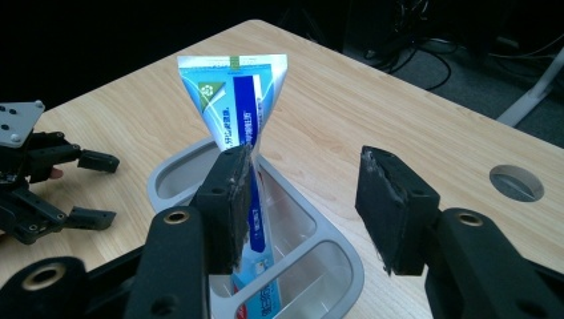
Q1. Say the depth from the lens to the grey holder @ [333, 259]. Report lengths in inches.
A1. 6.4 inches

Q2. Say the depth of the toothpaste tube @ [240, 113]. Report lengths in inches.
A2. 6.0 inches

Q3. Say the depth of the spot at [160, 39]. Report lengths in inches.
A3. 32.8 inches

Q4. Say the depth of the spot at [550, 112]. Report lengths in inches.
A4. 49.9 inches

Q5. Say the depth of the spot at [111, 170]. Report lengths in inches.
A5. 13.6 inches

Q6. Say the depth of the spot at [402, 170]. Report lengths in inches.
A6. 3.3 inches

